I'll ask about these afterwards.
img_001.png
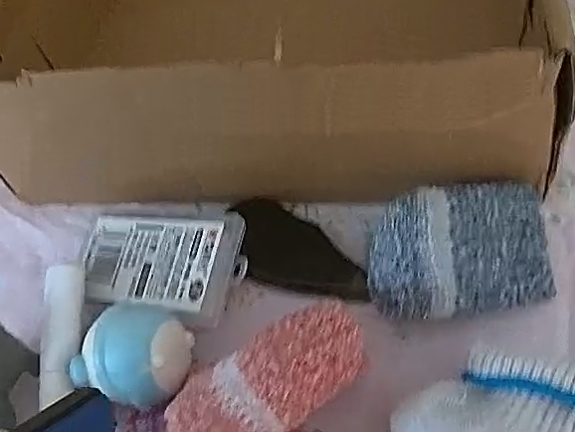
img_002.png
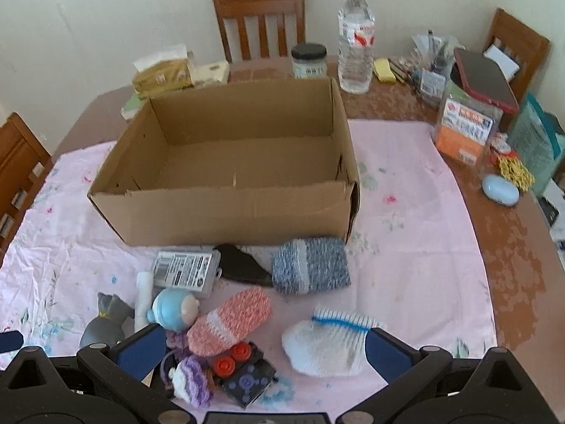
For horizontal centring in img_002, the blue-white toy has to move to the right.
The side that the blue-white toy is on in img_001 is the left.
